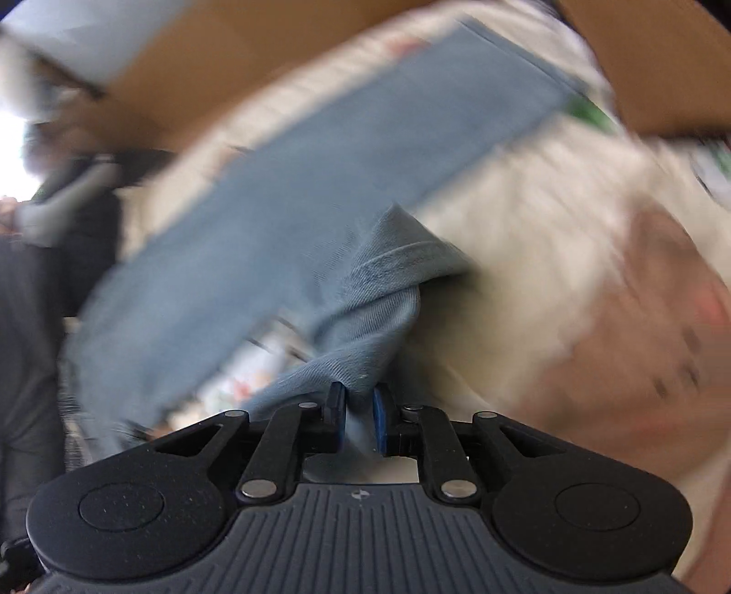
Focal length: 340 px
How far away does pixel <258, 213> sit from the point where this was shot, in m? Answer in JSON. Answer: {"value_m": 0.352}
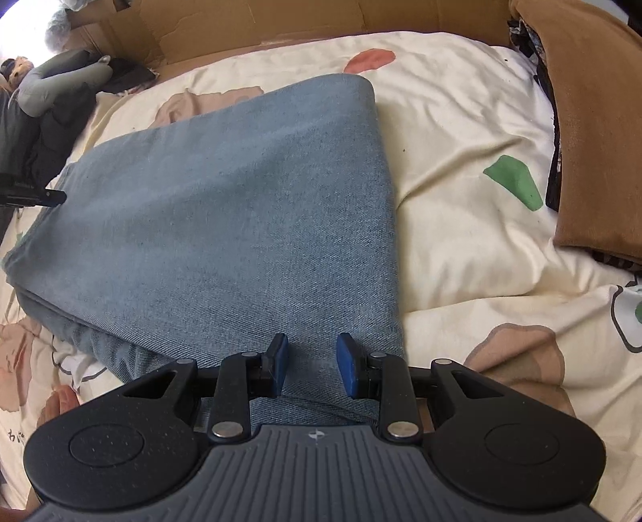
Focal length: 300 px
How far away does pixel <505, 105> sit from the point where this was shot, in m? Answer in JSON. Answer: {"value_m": 0.223}
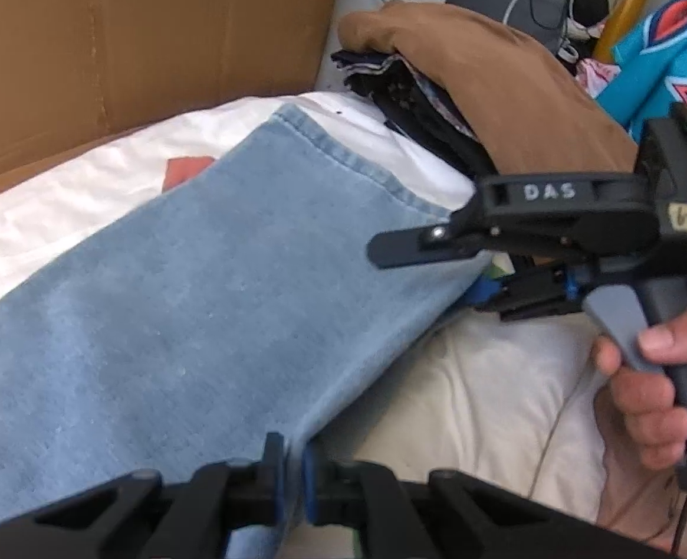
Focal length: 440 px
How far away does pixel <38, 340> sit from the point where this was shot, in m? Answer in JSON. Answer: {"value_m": 0.182}
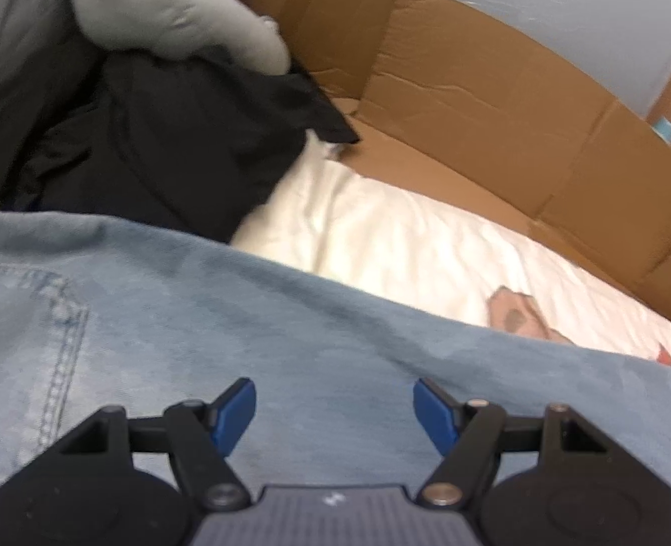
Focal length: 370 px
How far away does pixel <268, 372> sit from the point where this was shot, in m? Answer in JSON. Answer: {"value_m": 0.211}
